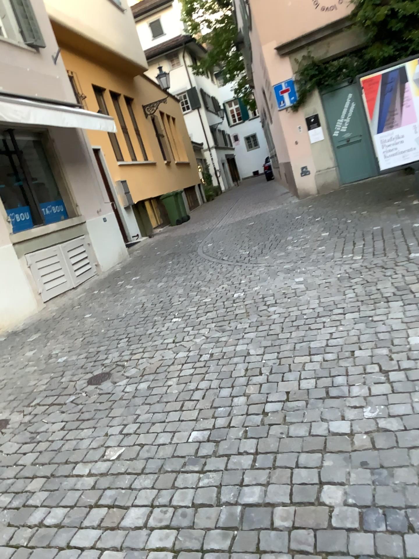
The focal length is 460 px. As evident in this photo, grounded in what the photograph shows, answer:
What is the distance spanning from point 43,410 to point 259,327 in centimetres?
171

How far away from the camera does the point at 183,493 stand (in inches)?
79.8

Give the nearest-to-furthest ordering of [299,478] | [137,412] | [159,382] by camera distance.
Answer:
[299,478] < [137,412] < [159,382]

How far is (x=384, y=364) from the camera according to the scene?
2.66 metres

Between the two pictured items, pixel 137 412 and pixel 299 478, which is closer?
pixel 299 478

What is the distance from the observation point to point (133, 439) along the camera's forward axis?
257 cm

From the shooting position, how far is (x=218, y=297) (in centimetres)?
475

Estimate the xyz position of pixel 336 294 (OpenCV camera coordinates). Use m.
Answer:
(1.09, 0.18, 3.95)

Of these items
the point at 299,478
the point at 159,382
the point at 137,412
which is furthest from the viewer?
the point at 159,382

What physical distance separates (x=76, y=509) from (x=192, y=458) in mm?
568

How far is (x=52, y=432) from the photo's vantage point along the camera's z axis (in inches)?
114

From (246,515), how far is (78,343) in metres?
3.04

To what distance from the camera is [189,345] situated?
3699mm

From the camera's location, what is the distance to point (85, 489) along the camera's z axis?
223cm

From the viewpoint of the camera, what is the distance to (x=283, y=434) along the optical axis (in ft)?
7.40

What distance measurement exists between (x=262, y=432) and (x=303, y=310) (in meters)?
1.65

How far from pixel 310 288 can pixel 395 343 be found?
4.86ft

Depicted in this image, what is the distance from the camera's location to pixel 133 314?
4.91 meters

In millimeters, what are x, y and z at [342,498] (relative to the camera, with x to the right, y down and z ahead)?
(514, 858, 1775)

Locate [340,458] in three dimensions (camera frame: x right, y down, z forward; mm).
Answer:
(567, 795, 1993)

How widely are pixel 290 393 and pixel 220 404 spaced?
0.41m
